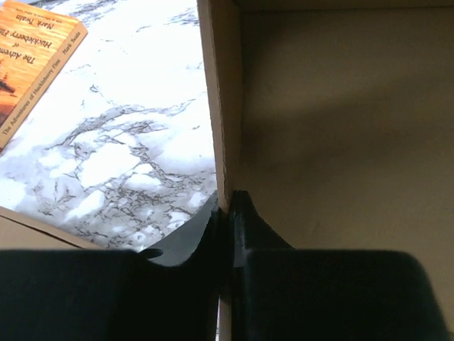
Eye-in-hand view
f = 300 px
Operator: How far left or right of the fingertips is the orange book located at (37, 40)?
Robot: Left: 22.6 centimetres.
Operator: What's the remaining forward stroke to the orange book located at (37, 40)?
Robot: 24.2 centimetres.
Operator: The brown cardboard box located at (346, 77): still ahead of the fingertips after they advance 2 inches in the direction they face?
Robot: Yes.
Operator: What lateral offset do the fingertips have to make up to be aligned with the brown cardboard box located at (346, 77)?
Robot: Right: 6.8 centimetres.
